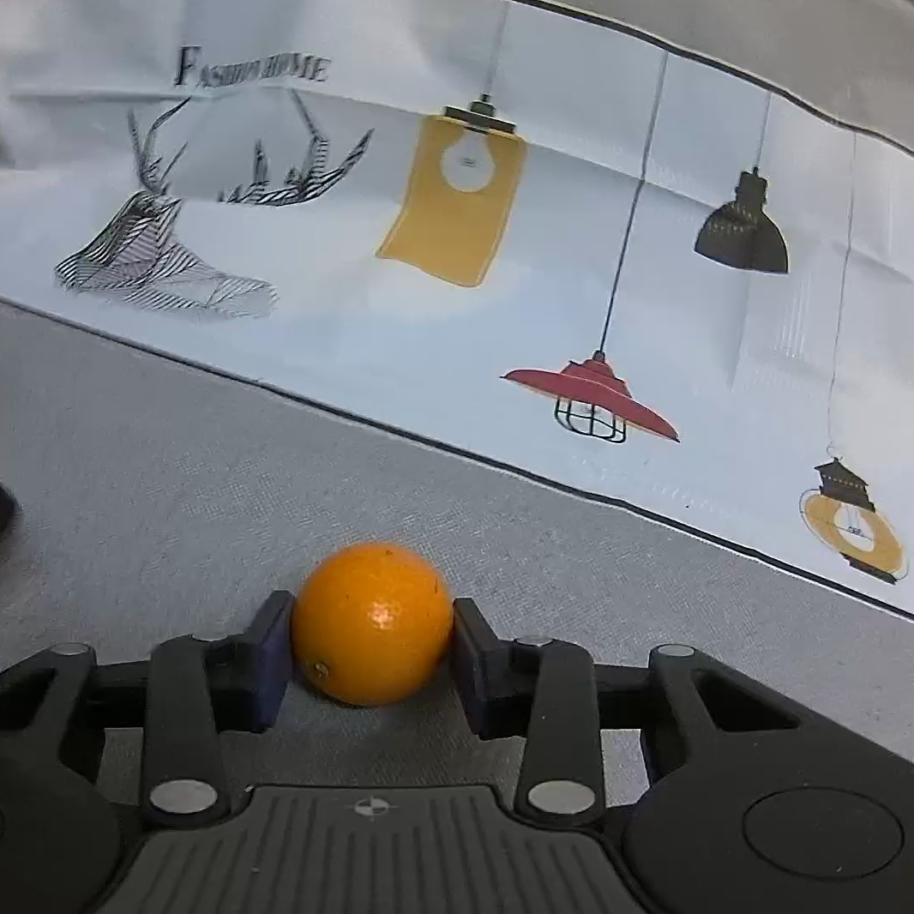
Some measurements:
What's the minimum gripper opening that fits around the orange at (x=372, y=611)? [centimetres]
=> 3.3 centimetres
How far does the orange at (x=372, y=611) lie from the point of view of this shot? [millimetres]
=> 123 millimetres
